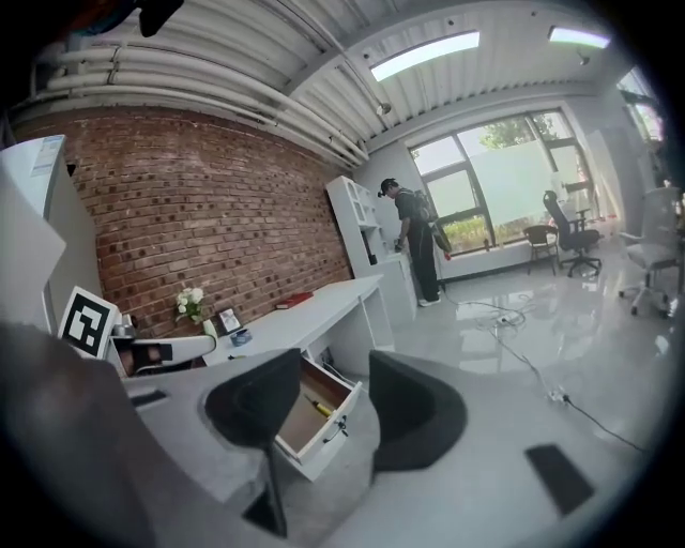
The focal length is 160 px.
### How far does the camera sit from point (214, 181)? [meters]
0.878

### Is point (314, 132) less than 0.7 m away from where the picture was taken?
No

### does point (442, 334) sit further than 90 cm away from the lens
Yes

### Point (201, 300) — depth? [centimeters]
74.8

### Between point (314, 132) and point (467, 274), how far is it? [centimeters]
295.5

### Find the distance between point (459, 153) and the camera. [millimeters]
1939

